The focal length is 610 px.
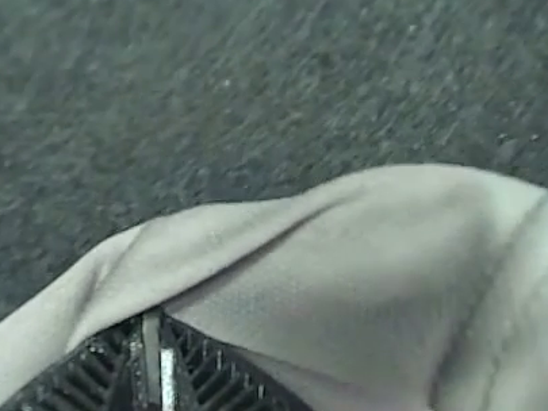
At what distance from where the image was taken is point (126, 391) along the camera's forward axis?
0.110 metres

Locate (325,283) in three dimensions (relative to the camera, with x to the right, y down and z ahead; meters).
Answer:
(0.011, 0.016, 0.129)

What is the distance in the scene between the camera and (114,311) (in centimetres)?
12.1

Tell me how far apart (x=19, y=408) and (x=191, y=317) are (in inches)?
1.63

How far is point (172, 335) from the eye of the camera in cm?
11.9

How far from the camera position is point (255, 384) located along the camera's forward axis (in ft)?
0.337

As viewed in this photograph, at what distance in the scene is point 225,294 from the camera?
12.7cm

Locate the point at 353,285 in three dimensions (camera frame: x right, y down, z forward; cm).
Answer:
(1.6, 1.7, 12.9)

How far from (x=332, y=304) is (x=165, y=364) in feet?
0.121

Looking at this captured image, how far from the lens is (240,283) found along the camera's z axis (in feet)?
0.419

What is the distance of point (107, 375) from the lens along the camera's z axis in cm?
10.4

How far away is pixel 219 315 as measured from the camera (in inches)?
4.99

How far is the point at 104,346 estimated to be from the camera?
113 millimetres

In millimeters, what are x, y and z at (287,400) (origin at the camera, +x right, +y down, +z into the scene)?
(2, 32, 100)
